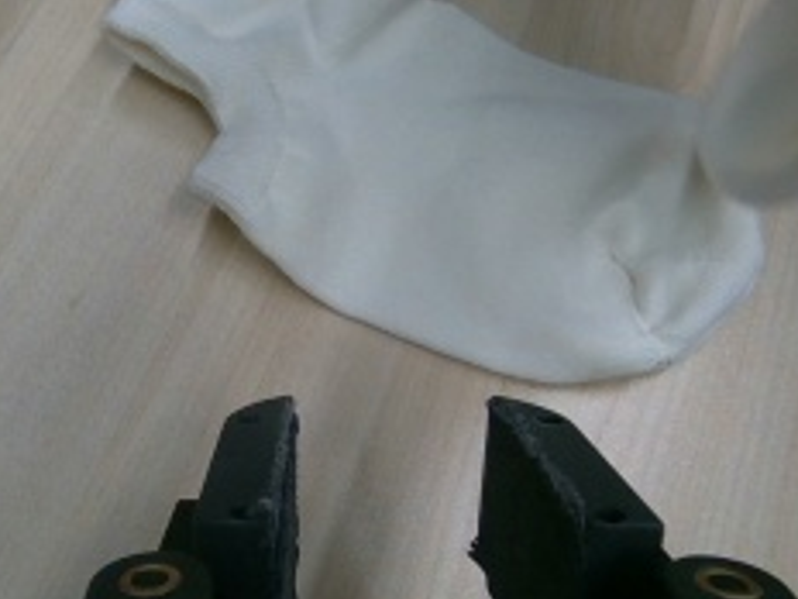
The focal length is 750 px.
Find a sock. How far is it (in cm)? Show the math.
Position in the image: (469, 191)
Edge pixels: (131, 52), (741, 298)
Size in the image = sqrt((741 - 131)^2 + (298 - 52)^2) = 658 px
Real size: about 14.7 cm
Depth = focal length * real size / size in the image = 750 * 14.7 / 658 = 16.8 cm
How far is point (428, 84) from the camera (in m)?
0.175
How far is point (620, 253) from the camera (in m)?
0.168
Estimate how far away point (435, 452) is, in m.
0.150
